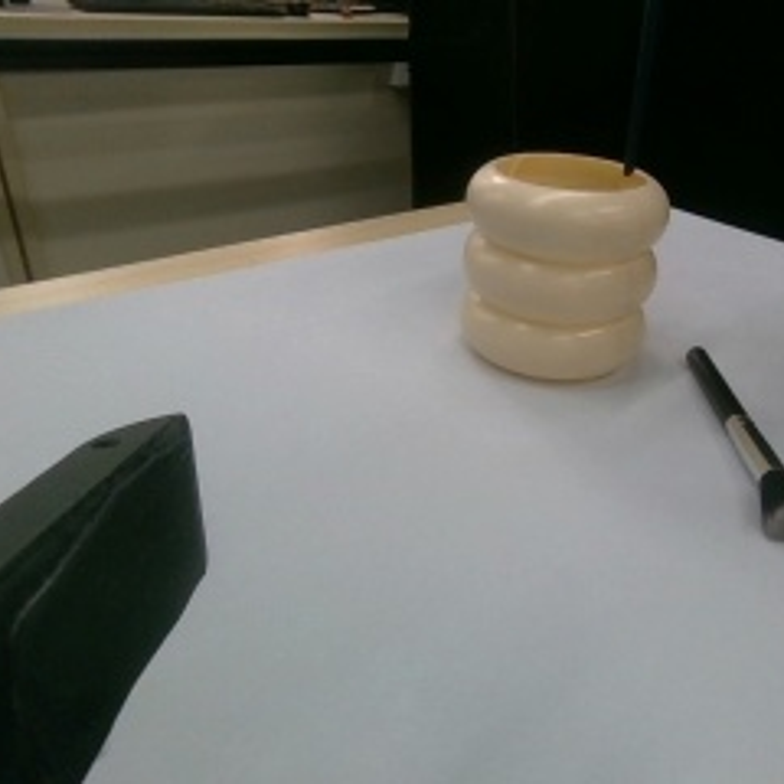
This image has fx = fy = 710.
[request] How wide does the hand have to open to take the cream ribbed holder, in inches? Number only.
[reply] 3.7
